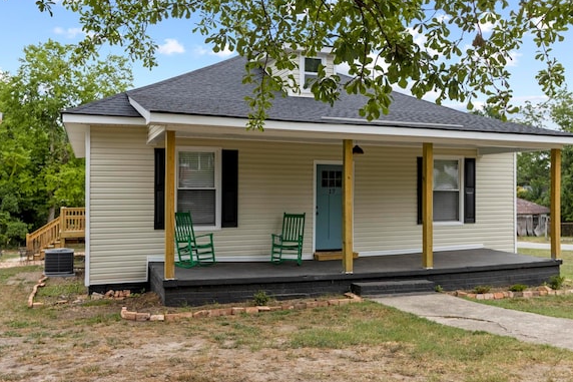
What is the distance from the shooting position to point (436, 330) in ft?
18.4

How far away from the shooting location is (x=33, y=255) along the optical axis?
1476 cm

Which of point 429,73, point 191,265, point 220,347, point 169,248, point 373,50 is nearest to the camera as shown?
point 429,73

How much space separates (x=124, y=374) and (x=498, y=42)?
4.46 metres

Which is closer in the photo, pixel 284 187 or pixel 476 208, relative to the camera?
pixel 284 187

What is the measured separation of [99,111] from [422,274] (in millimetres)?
5835

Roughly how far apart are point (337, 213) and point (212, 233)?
2.57 m

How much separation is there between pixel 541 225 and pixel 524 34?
24.0 metres

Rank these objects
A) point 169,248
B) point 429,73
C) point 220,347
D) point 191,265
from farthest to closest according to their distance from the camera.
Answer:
point 191,265, point 169,248, point 220,347, point 429,73

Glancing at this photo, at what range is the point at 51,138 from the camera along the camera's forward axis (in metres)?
20.0

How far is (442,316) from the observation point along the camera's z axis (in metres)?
6.38

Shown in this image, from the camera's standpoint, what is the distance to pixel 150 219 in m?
8.54

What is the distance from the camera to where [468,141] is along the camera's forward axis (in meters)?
8.66

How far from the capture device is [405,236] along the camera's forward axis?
10.3m

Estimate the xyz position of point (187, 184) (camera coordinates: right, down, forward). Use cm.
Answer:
(-174, -11, 873)

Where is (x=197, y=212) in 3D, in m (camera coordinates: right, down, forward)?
(-1.58, 0.38, 8.82)

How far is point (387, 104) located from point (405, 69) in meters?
0.26

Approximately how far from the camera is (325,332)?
18.3 ft

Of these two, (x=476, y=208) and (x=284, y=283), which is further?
(x=476, y=208)

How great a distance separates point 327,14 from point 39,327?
5.03 m

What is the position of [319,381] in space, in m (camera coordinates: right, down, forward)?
(0.26, 1.53, 3.99)

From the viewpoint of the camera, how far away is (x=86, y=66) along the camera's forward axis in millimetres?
20864

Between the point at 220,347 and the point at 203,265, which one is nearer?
the point at 220,347
